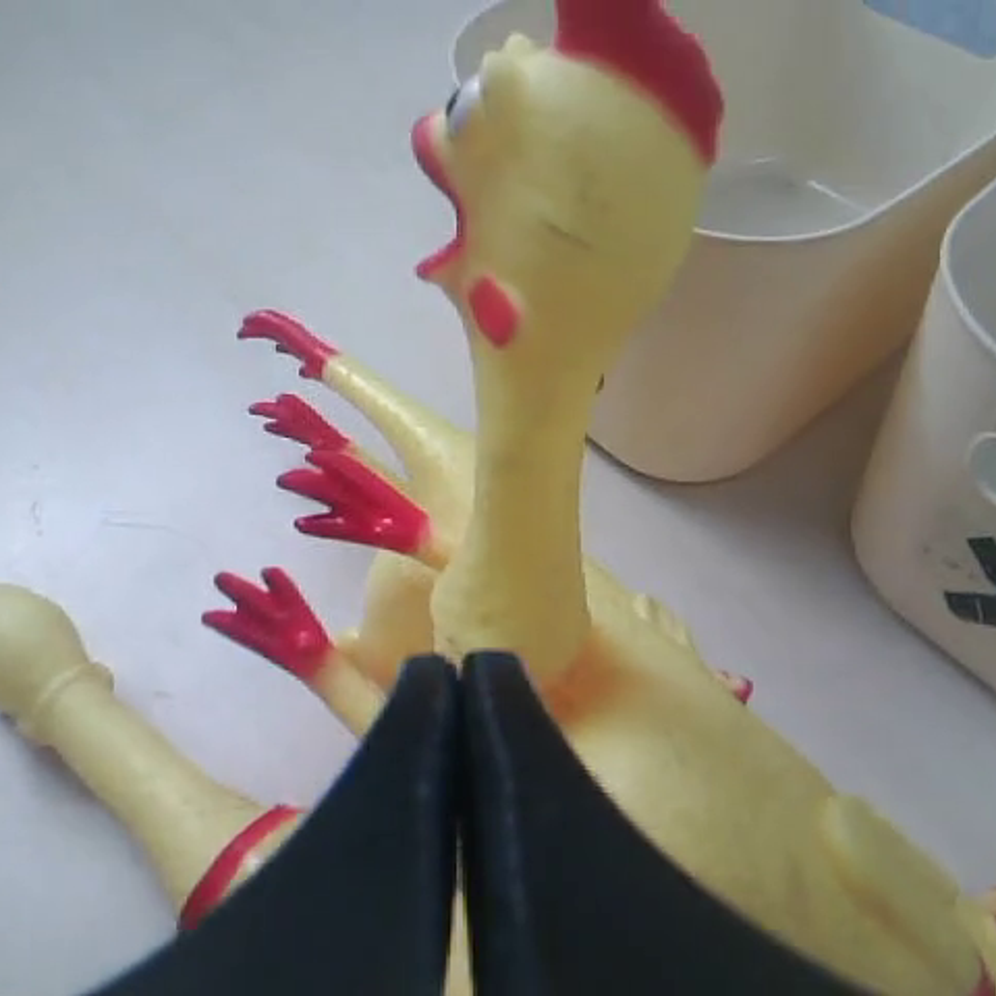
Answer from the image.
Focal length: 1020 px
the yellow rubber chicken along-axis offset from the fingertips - 8.4 cm.
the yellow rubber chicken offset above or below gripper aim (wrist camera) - Up by 5.9 cm.
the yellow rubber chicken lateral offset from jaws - Right by 2.1 cm.
